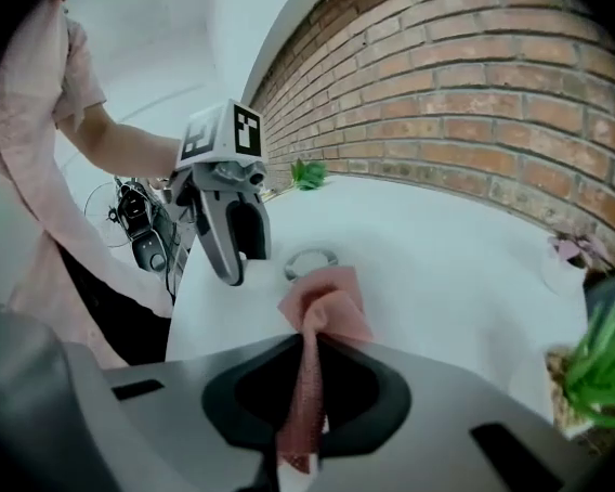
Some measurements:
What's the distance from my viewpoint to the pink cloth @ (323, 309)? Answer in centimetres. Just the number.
11.5
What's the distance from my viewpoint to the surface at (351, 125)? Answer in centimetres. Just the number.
49.9
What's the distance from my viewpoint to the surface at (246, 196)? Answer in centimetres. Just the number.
20.0
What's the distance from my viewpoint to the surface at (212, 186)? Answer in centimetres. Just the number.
14.7
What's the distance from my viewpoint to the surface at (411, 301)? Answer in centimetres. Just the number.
13.2
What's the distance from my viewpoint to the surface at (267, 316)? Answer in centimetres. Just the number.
15.8
